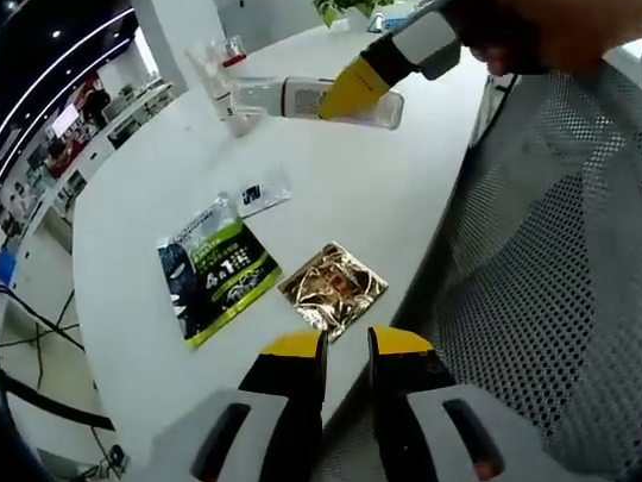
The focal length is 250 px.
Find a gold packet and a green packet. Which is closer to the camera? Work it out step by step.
Gold packet: pixel (332, 287), depth ≈ 18.5 cm
Green packet: pixel (215, 267), depth ≈ 21.6 cm
Depths: 18.5 < 21.6
Closer: gold packet
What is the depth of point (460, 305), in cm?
15.5
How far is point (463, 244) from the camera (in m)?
0.190
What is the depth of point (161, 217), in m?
0.293
